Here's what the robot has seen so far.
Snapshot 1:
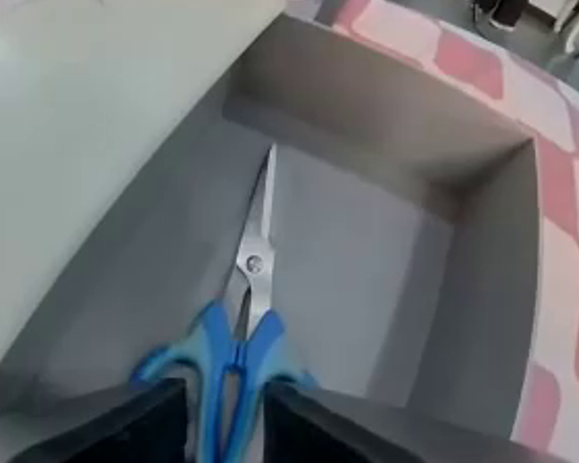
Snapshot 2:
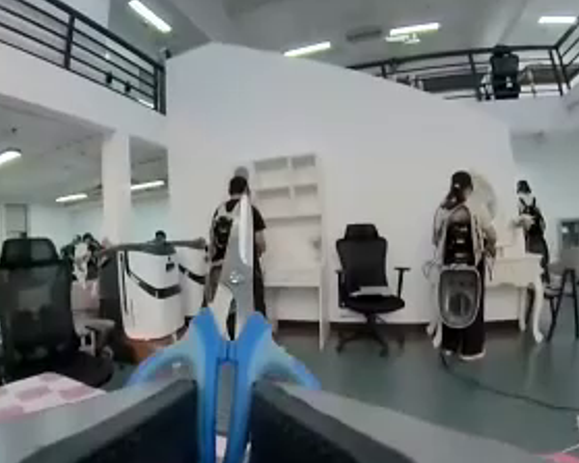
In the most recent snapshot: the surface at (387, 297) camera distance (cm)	276.0
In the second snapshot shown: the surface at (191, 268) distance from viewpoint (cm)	313.7
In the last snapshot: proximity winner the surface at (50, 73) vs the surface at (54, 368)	surface at (54, 368)
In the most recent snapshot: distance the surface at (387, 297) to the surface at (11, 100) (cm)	374.1
